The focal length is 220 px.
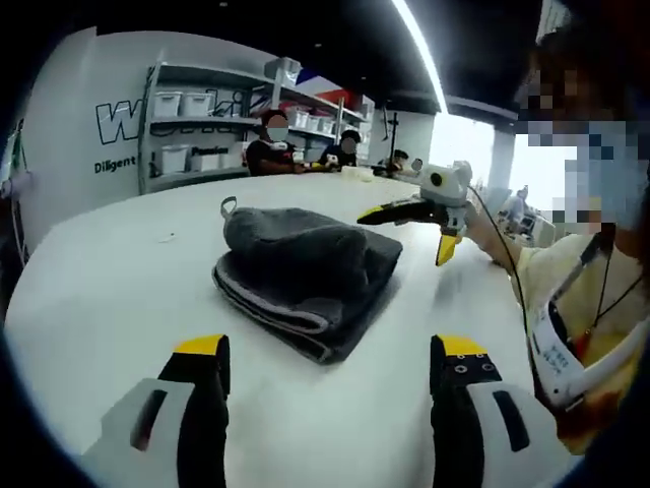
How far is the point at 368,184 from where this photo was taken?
4.005 ft

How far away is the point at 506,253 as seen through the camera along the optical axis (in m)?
0.341

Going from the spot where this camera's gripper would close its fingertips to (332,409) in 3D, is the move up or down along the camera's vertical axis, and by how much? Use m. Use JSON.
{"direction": "down", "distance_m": 0.066}

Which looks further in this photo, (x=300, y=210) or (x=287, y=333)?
(x=300, y=210)

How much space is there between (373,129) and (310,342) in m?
5.857

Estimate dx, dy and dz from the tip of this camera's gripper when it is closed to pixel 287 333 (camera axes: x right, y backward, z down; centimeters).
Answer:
(-3.3, -5.1, 2.9)

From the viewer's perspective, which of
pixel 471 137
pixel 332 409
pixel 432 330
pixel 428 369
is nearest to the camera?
pixel 332 409

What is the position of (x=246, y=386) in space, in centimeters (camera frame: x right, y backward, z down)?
(-6.1, -12.5, 10.6)

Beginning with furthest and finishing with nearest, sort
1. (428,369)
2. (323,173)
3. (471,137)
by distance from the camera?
(471,137) > (323,173) > (428,369)

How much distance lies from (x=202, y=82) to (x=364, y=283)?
114.72 inches

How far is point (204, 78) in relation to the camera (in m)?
1.579

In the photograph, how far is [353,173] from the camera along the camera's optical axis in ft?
4.448

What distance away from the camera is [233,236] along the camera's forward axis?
21.2 centimetres

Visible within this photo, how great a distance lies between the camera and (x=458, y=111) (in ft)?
12.910

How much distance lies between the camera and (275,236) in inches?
8.10

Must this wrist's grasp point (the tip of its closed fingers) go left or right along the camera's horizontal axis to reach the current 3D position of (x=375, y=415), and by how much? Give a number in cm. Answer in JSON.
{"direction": "right", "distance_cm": 3.6}

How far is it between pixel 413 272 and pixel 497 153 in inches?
226.38

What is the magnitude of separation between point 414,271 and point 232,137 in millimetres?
2991

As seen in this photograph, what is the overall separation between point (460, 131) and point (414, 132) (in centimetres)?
126.1

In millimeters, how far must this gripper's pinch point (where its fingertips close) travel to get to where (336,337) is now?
46

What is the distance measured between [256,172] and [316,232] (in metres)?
1.576

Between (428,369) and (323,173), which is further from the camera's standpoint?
(323,173)

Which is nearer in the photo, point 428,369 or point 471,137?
point 428,369

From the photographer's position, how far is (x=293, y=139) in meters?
3.340

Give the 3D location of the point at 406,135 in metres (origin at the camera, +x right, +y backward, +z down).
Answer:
(2.097, -4.973, -2.882)

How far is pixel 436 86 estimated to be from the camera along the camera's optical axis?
2.789 metres

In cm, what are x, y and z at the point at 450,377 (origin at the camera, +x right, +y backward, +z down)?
(5.1, -6.6, 5.5)
